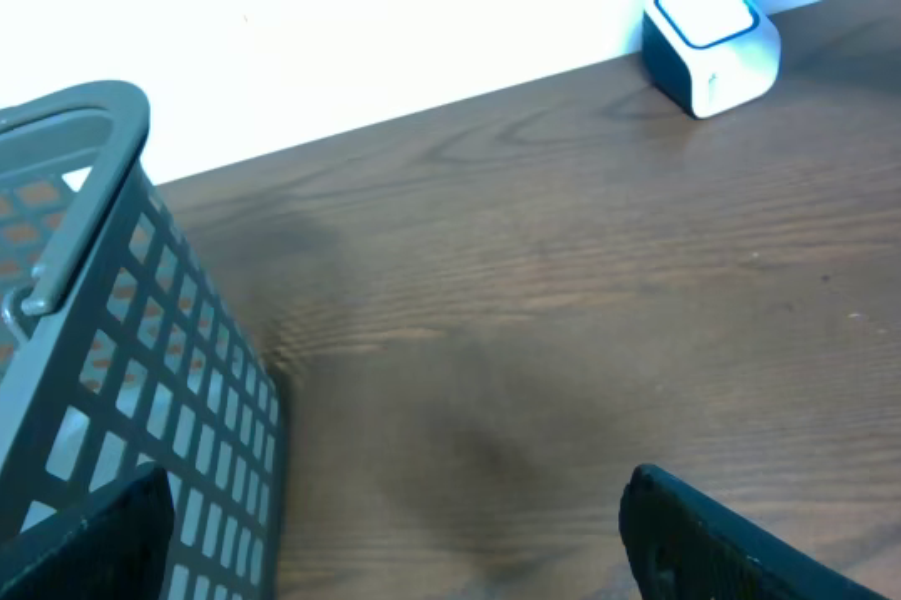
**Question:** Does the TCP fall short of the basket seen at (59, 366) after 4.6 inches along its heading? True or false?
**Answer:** False.

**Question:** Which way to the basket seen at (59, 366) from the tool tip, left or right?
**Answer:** Left.

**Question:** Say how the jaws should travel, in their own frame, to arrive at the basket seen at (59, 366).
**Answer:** 4.5 inches left / 1.2 inches down / 3.3 inches forward.

